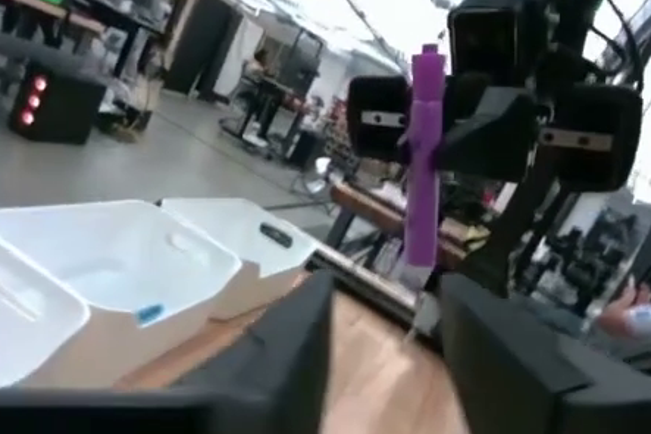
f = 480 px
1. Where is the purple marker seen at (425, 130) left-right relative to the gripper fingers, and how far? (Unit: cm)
About 2.9 cm right.
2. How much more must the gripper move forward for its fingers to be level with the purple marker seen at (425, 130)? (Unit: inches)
The purple marker seen at (425, 130) is 6.3 in ahead.
